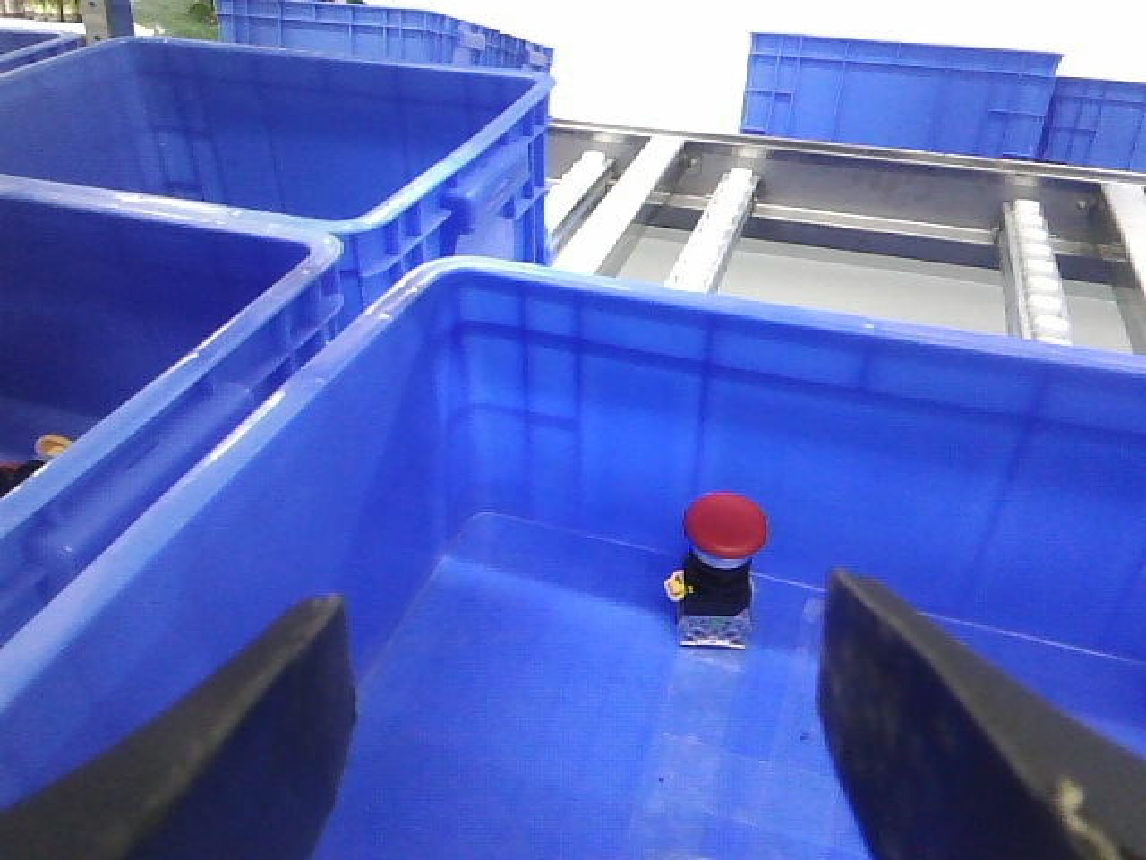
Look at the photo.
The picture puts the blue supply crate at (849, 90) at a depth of one hundred twelve centimetres.
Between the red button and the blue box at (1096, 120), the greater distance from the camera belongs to the blue box.
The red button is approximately four centimetres in width.
